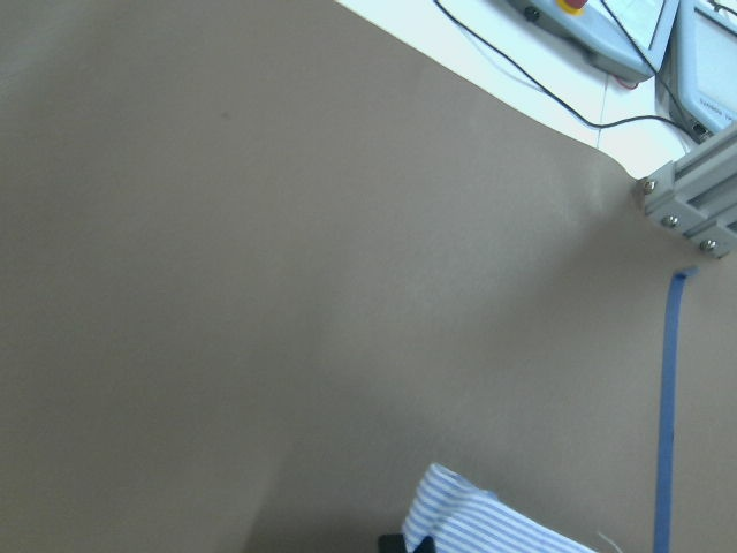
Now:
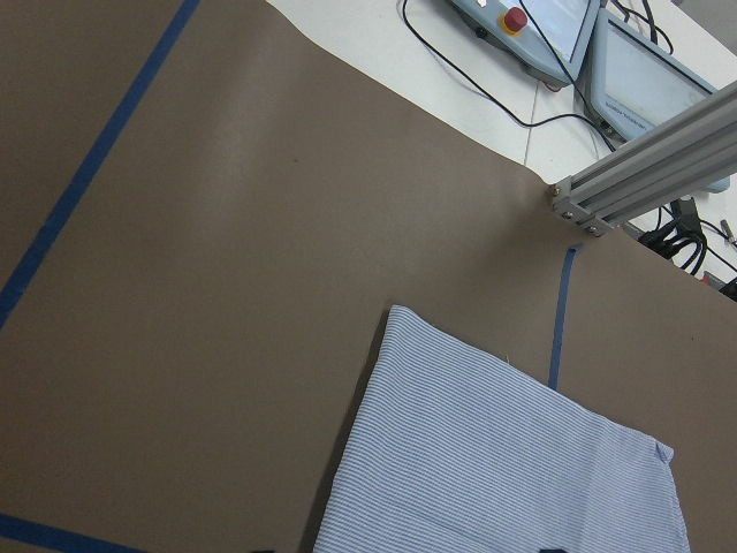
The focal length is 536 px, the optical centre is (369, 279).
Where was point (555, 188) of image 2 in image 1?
[648, 182]
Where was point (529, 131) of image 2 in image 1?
[598, 132]
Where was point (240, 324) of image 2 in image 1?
[67, 380]
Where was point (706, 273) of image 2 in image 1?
out of view
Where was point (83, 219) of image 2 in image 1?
out of view
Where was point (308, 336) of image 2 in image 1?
[203, 408]
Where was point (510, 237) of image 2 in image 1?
[581, 254]
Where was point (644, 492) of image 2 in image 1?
out of view
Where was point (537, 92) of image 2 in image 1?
[606, 89]
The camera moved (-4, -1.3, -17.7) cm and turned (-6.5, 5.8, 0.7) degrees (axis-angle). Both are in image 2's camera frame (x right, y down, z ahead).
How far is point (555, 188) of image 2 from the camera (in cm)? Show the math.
Match in image 1: (648, 182)
Lens distortion: small
Corrected for the turn = (648, 182) rotated by (6.5, -5.8, -0.7) degrees = (587, 121)
Parallax in y = 121 − 188 = -67 px
Pixels from centre = 121 − 279 = -158 px
Depth = (focal length × move down − pixels from centre × move ahead) ÷ parallax = (536 × (-1.3) − (-158) × (-17.7)) ÷ (-67) = (-696.8 − 2796.6) ÷ (-67) = -3493.4 ÷ (-67) = 52.1 cm
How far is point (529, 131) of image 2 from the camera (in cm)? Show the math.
Match in image 1: (598, 132)
Lens distortion: small
Corrected for the turn = (598, 132) rotated by (6.5, -5.8, -0.7) degrees = (541, 69)
Parallax in y = 69 − 131 = -62 px
Pixels from centre = 69 − 279 = -210 px
Depth = (focal length × move down − pixels from centre × move ahead) ÷ parallax = (536 × (-1.3) − (-210) × (-17.7)) ÷ (-62) = (-696.8 − 3717) ÷ (-62) = -4413.8 ÷ (-62) = 71.2 cm
